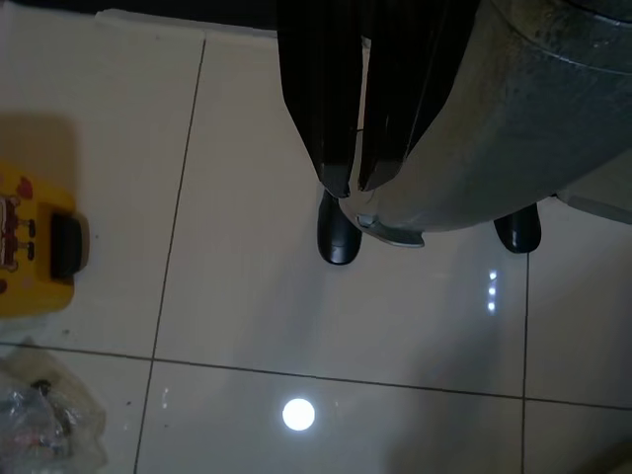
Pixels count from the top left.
Give the pixel coordinates of the yellow box. Not visible? Then just say "missing".
=> [35, 243]
Need the farther of the surface at [512, 128] and the surface at [312, 231] from the camera.
=> surface at [312, 231]
